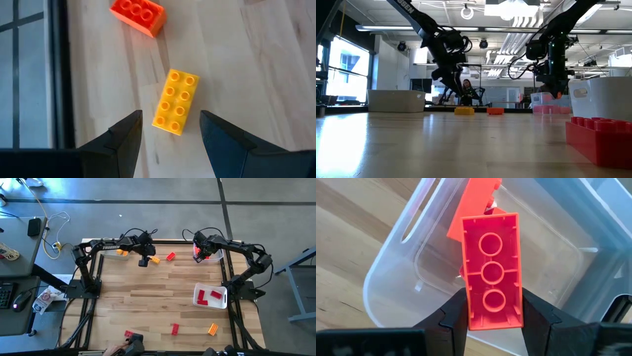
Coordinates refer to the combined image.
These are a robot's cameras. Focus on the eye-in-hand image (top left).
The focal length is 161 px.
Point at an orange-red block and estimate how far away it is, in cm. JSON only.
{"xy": [138, 15], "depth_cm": 19.2}
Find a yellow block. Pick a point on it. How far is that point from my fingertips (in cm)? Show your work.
Where the fingertips would meet: at (174, 118), depth ~ 11.0 cm
Yellow block: at (175, 100), depth ~ 16.7 cm
Ahead = object depth - fingertip depth = 16.7 - 11.0 = 5.7 cm
Right of the fingertips ~ 0.7 cm
Down from the fingertips ~ -0.8 cm
Straight-line distance = sqrt(ahead**2 + right**2 + down**2) = sqrt(5.7**2 + 0.7**2 + (-0.8)**2) = 5.8 cm
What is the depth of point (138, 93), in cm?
20.1
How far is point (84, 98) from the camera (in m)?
0.220
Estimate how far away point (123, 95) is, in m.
0.206
